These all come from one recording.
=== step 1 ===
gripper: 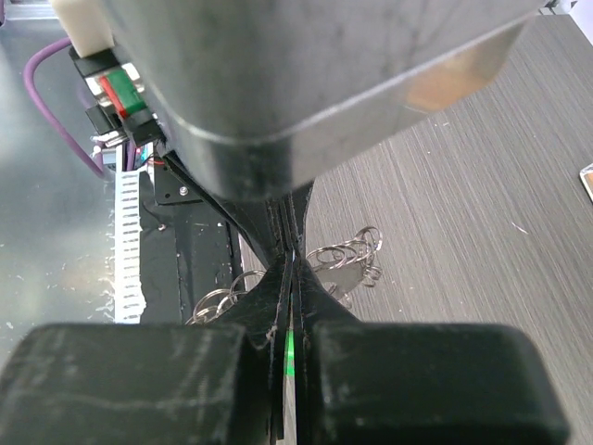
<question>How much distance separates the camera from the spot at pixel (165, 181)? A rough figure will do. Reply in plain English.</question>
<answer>45 centimetres, roughly.</answer>
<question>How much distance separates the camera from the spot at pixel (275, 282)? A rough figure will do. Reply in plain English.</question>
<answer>Maybe 11 centimetres.</answer>
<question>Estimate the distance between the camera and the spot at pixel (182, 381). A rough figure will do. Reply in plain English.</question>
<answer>It's 3 centimetres away.</answer>
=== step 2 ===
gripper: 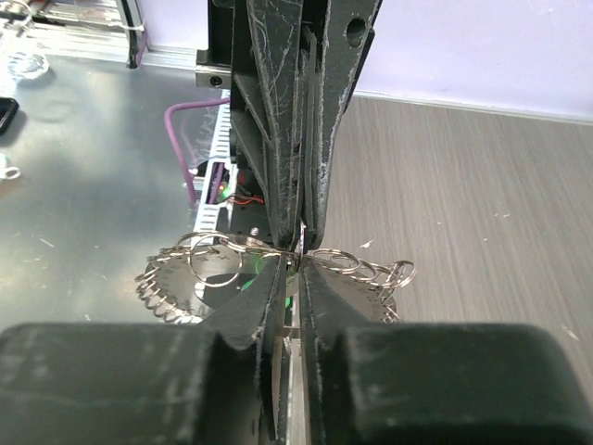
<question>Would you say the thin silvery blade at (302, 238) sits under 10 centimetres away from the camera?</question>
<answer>no</answer>
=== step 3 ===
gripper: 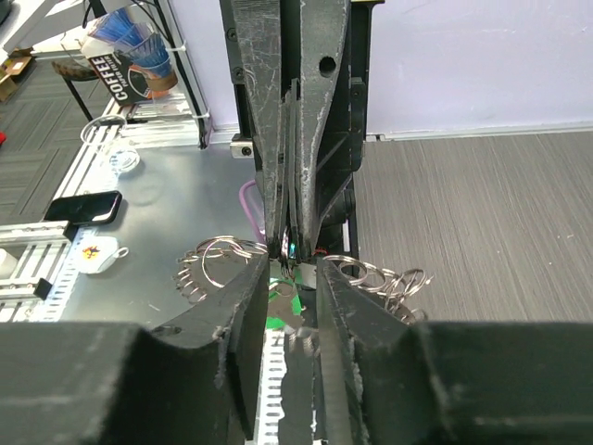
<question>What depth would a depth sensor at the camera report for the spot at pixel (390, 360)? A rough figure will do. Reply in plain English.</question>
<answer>The camera is 5 centimetres from the spot at pixel (390, 360).</answer>
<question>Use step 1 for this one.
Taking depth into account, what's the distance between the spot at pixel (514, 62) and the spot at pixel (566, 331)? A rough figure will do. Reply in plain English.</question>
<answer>Roughly 48 centimetres.</answer>
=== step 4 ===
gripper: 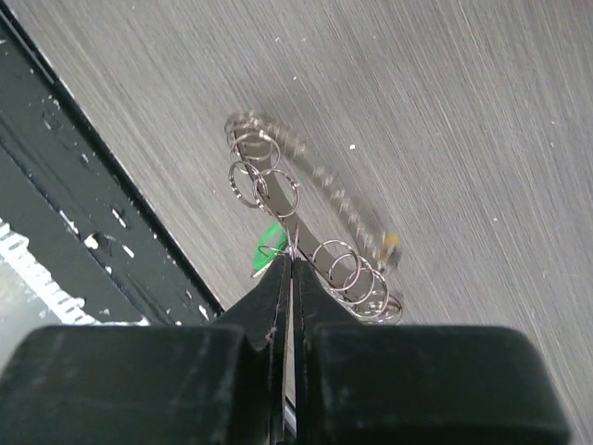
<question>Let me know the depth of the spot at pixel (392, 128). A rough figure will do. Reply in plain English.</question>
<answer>Approximately 34 centimetres.</answer>
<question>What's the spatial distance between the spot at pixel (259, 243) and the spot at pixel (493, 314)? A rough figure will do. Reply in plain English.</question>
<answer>roughly 28 centimetres</answer>
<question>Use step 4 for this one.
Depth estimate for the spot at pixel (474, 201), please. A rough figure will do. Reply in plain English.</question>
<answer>Approximately 37 centimetres.</answer>
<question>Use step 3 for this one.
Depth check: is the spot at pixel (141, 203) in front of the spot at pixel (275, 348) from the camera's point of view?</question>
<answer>no</answer>
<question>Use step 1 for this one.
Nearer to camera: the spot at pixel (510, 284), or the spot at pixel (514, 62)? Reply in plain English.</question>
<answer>The spot at pixel (510, 284) is the nearer one.</answer>
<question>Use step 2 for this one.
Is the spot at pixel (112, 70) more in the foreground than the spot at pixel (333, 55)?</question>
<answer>no</answer>
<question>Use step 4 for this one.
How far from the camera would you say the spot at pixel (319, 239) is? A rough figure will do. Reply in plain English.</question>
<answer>The spot at pixel (319, 239) sits about 36 centimetres away.</answer>
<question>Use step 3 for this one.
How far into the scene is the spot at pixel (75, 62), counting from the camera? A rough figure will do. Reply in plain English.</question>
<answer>I'd say 130 centimetres.</answer>
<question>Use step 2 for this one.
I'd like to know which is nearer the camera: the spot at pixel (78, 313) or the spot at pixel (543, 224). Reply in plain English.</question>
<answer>The spot at pixel (78, 313) is nearer the lens.</answer>
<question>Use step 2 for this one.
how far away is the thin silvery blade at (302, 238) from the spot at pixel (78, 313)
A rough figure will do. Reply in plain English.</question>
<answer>Somewhere around 39 centimetres.</answer>
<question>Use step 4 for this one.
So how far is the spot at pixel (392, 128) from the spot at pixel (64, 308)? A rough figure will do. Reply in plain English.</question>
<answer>approx 36 centimetres</answer>
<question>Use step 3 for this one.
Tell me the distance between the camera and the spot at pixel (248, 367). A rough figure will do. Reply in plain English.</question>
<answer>Around 9 centimetres.</answer>
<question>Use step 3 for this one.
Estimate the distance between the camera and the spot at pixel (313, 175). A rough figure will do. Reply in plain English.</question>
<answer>Somewhere near 15 centimetres.</answer>
